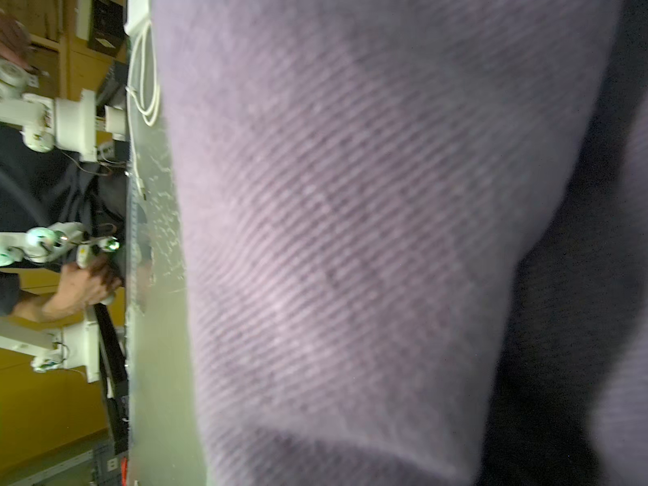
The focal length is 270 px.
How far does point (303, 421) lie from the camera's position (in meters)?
0.05

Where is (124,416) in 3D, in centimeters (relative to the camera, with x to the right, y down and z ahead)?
(-36.7, 29.7, 49.2)

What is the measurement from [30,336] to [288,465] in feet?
3.07

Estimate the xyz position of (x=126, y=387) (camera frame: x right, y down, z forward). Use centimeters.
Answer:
(-36.0, 24.4, 48.6)

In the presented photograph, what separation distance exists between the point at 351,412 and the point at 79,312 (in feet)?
2.81

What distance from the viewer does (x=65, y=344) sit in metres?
0.67

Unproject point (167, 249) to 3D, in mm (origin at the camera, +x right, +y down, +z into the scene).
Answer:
(-166, 6, 285)

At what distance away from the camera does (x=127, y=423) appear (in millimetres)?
490

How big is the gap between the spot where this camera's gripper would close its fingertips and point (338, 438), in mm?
45

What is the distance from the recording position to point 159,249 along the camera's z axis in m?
0.30

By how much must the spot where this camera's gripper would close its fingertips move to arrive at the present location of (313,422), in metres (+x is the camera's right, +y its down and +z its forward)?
(0.000, -0.018, -0.043)

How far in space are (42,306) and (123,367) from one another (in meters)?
0.29

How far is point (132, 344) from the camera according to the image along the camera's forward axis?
0.41 m

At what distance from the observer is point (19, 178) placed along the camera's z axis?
65.7 centimetres

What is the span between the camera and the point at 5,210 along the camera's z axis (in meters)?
0.66

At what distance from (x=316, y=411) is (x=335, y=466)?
0.01m

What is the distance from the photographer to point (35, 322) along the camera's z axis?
619 millimetres

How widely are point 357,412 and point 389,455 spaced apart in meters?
0.01

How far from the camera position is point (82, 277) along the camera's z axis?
0.60m
